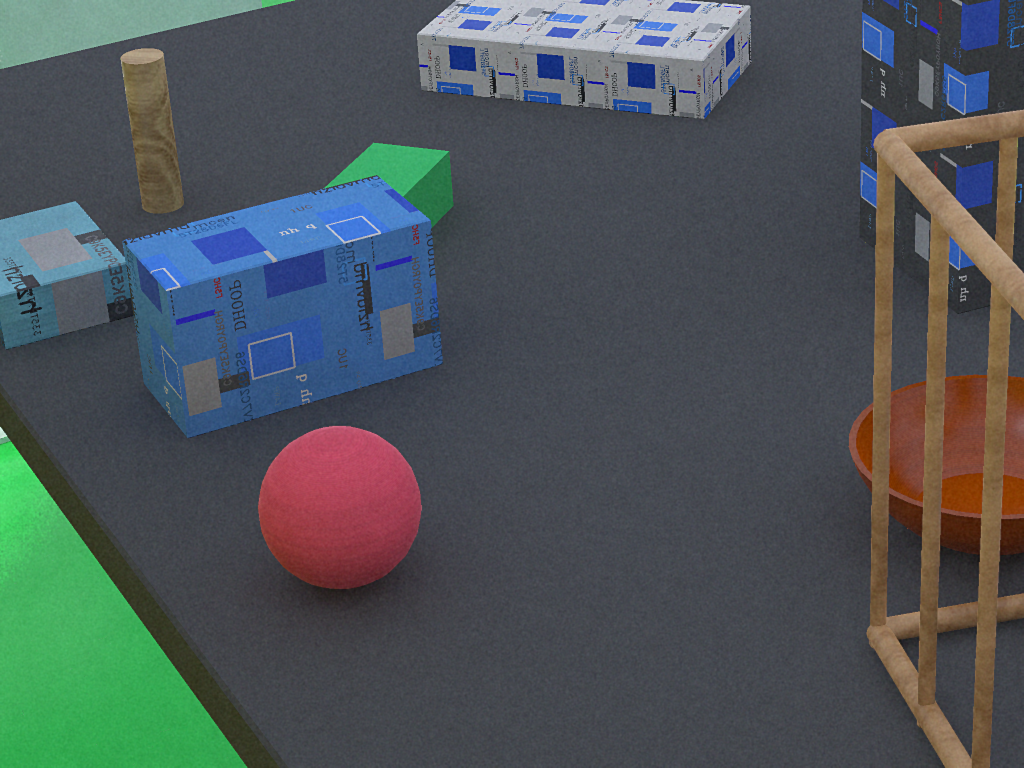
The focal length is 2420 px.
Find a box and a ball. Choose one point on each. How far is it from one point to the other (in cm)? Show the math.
Box: at (589, 53), depth ≈ 141.2 cm
Ball: at (339, 507), depth ≈ 95.9 cm
Gap across the image ≈ 26.7 cm
Depth gap = 141.2 - 95.9 = 45.3 cm
Distance = sqrt(gap across the image^2 + depth gap^2) = sqrt(26.7^2 + 45.3^2) = 52.6 cm
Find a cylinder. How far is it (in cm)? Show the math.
Position in the image: (152, 130)
Opposite edges: (141, 49), (164, 212)
Size in the image = sqrt((164 - 141)^2 + (212 - 49)^2) = 165 px
Actual size ≈ 9.1 cm
Distance = focal length * actual size / size in the image = 2420 * 9.1 / 165 = 133.5 cm
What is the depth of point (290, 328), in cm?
111.5
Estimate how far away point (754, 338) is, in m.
1.17
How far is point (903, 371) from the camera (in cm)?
113.1
